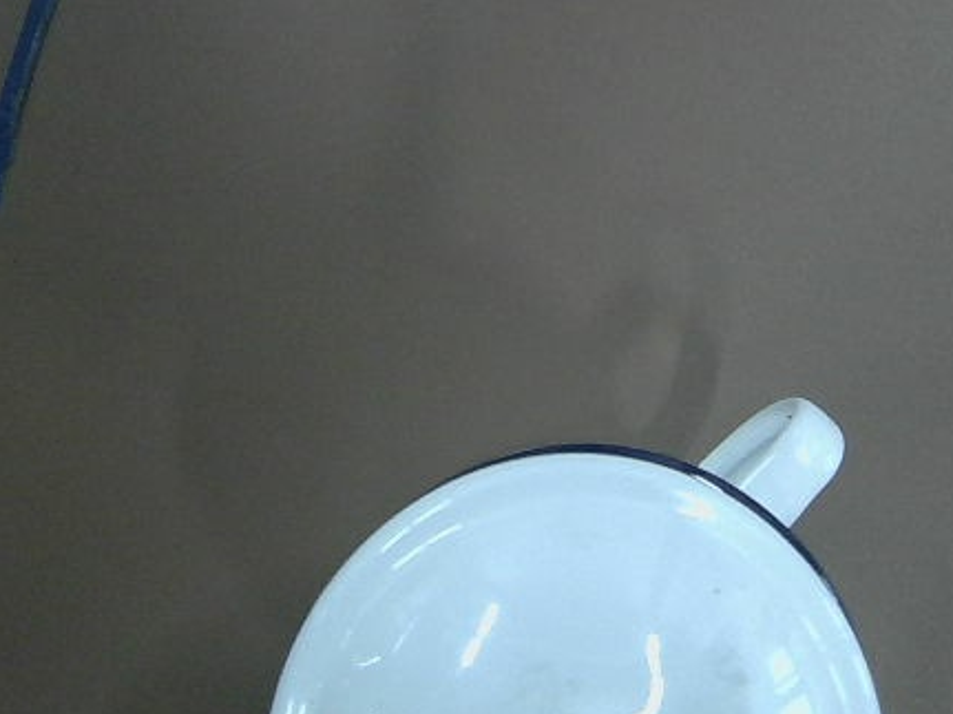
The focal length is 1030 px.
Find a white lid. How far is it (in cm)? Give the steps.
Position in the image: (571, 639)
Edge pixels: (321, 595), (834, 595)
Size in pixels = 834 - 321 = 513 px
Physical size ≈ 9.0 cm
Depth = focal length · physical size / size in pixels = 1030 · 9.0 / 513 = 18.1 cm
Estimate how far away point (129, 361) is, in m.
0.292
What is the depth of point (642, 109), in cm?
30.3
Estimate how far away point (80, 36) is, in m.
0.305
